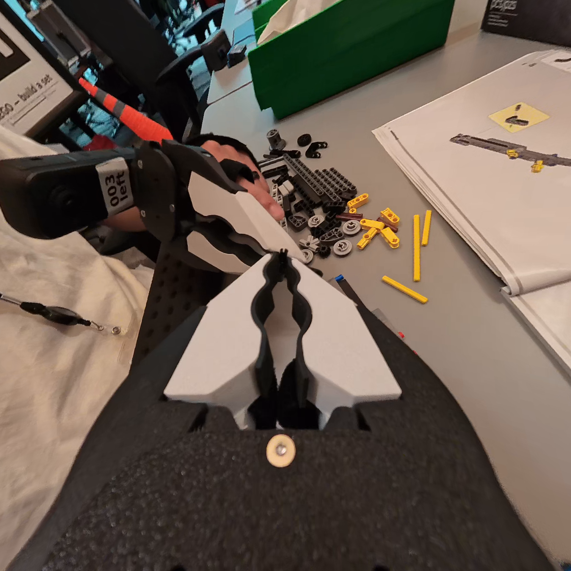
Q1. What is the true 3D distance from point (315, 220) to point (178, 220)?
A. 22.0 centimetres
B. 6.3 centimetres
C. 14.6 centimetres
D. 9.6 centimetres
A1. C. 14.6 centimetres

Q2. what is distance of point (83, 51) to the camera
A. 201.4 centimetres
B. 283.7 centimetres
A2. A. 201.4 centimetres

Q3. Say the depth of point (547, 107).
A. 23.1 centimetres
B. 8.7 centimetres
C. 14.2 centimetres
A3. A. 23.1 centimetres

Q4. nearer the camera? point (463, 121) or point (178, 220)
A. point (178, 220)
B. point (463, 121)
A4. A. point (178, 220)

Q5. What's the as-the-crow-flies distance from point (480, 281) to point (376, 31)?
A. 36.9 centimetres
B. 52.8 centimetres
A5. A. 36.9 centimetres

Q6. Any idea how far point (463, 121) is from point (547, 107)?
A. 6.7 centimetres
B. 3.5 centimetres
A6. A. 6.7 centimetres

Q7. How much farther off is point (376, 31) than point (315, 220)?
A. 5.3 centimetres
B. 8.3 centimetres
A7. A. 5.3 centimetres

